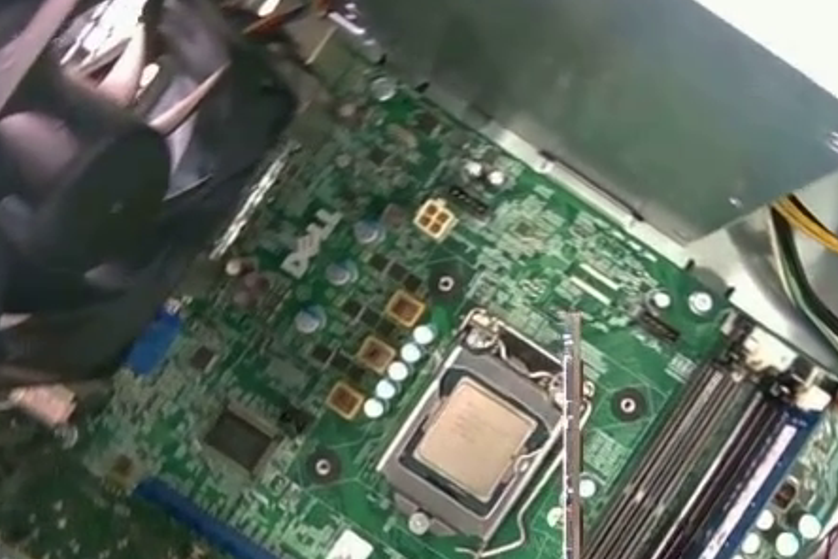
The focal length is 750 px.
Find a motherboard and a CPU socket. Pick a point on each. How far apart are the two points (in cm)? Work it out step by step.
Motherboard: at (306, 497), depth: about 25.5 cm
CPU socket: at (478, 437), depth: about 25.0 cm
Difference in the image plane: about 6.3 cm
Depth difference = 25.5 - 25.0 = 0.5 cm
Total distance = sqrt(difference in the image plane^2 + depth difference^2) = sqrt(6.3^2 + 0.5^2) = 6.3 cm
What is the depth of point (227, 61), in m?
0.174
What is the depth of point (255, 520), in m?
0.254
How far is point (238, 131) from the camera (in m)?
0.195
